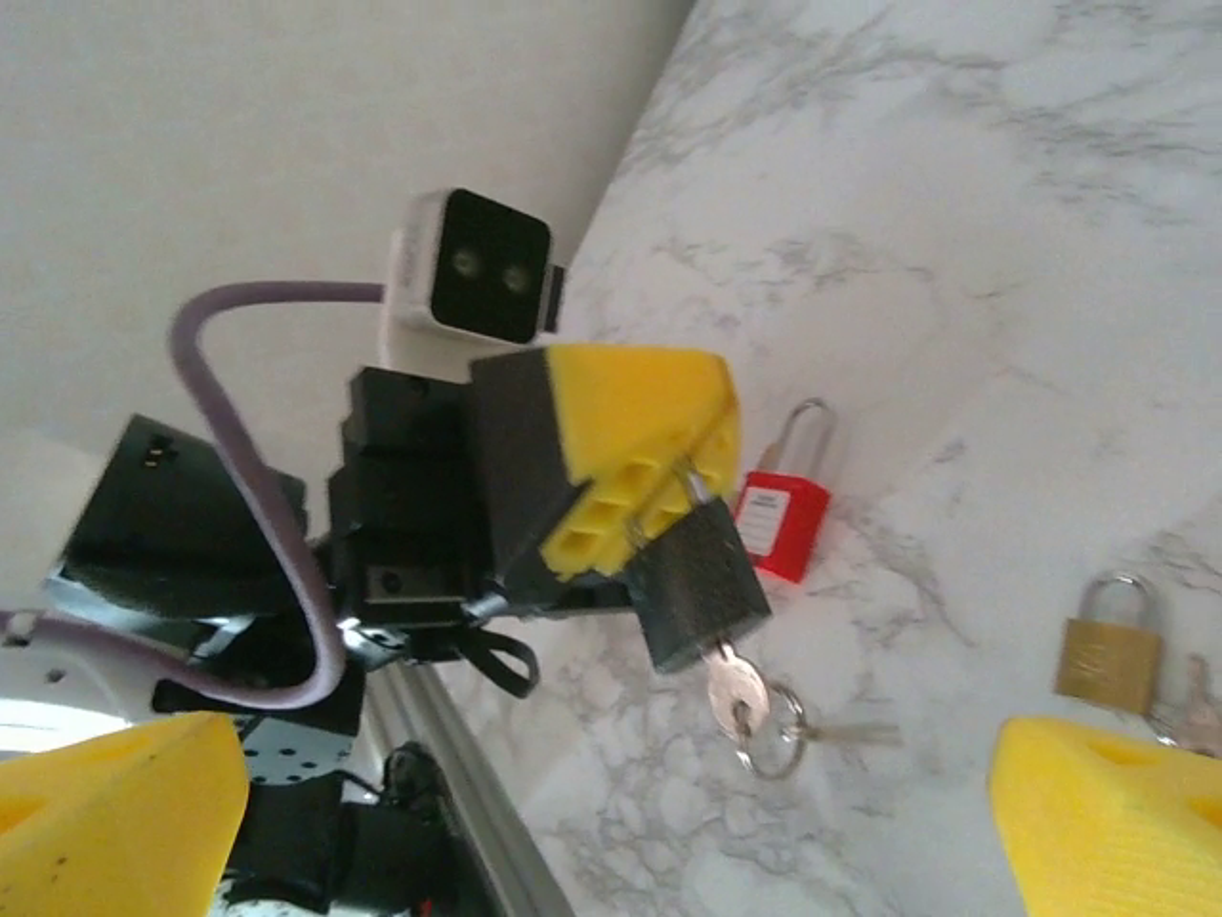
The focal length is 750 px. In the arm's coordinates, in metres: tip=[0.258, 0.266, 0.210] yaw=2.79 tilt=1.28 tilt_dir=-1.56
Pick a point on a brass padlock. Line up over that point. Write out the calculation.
Brass padlock: pixel (1112, 640)
Where the gripper would land: below the image
Offset right in the image ≈ 0.009 m
Offset up in the image ≈ 0.068 m
Image right, in the arm's axes = (cos(yaw), sin(yaw)) = (cos(2.79), sin(2.79)) = (-0.939, 0.344)
Image up, in the arm's axes = (-sin(yaw), cos(yaw)) = (-0.344, -0.939)
Move = offset right * image right + offset up * image up = 0.009 * (-0.939, 0.344) + 0.068 * (-0.344, -0.939) = (-0.032, -0.061) m
New position = tip + move = (0.258, 0.266) + (-0.032, -0.061) = (0.226, 0.205) m
Length of the move = sqrt((-0.032)^2 + (-0.061)^2) = 0.069 m
Lined up already (within 0.02 m)? 0.069 >= 0.02, so no
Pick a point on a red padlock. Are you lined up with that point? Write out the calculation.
Red padlock: pixel (785, 518)
Where the gripper would land: below the image
Offset right in the image ≈ -0.090 m
Offset up in the image ≈ 0.161 m
Image right, in the arm's axes = (cos(yaw), sin(yaw)) = (cos(2.79), sin(2.79)) = (-0.939, 0.344)
Image up, in the arm's axes = (-sin(yaw), cos(yaw)) = (-0.344, -0.939)
Move = offset right * image right + offset up * image up = -0.090 * (-0.939, 0.344) + 0.161 * (-0.344, -0.939) = (0.029, -0.182) m
New position = tip + move = (0.258, 0.266) + (0.029, -0.182) = (0.287, 0.084) m
Length of the move = sqrt(0.029^2 + (-0.182)^2) = 0.184 m
Lined up (within 0.02 m)? 0.184 >= 0.02, so no
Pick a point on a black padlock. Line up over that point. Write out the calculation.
Black padlock: pixel (697, 581)
Where the gripper would land: below the image
Offset right in the image ≈ -0.024 m
Offset up in the image ≈ 0.052 m
Image right, in the arm's axes = (cos(yaw), sin(yaw)) = (cos(2.79), sin(2.79)) = (-0.939, 0.344)
Image up, in the arm's axes = (-sin(yaw), cos(yaw)) = (-0.344, -0.939)
Move = offset right * image right + offset up * image up = -0.024 * (-0.939, 0.344) + 0.052 * (-0.344, -0.939) = (0.005, -0.057) m
New position = tip + move = (0.258, 0.266) + (0.005, -0.057) = (0.263, 0.209) m
Length of the move = sqrt(0.005^2 + (-0.057)^2) = 0.057 m
Lined up already (within 0.02 m)? 0.057 >= 0.02, so no
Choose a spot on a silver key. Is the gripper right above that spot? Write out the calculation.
Silver key: pixel (736, 686)
Where the gripper would land: below the image
Offset right in the image ≈ -0.028 m
Offset up in the image ≈ 0.033 m
Image right, in the arm's axes = (cos(yaw), sin(yaw)) = (cos(2.79), sin(2.79)) = (-0.939, 0.344)
Image up, in the arm's axes = (-sin(yaw), cos(yaw)) = (-0.344, -0.939)
Move = offset right * image right + offset up * image up = -0.028 * (-0.939, 0.344) + 0.033 * (-0.344, -0.939) = (0.015, -0.041) m
New position = tip + move = (0.258, 0.266) + (0.015, -0.041) = (0.273, 0.225) m
Length of the move = sqrt(0.015^2 + (-0.041)^2) = 0.044 m
Lined up (within 0.02 m)? 0.044 >= 0.02, so no
